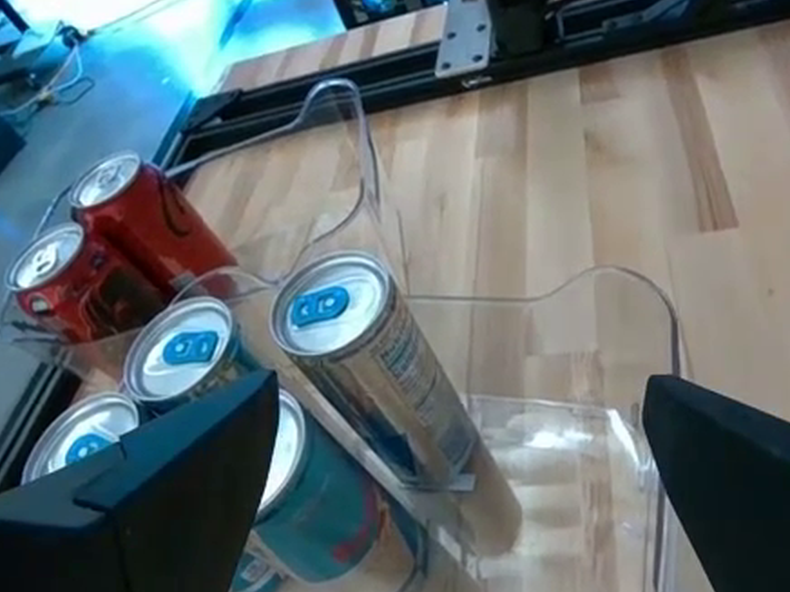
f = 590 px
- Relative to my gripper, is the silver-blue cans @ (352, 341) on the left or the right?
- The silver-blue cans @ (352, 341)? left.
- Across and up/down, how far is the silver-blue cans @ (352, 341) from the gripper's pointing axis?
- Move 3.3 cm to the left and 3.4 cm down.
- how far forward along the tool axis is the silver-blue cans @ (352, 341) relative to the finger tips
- Looks like 10.6 cm.
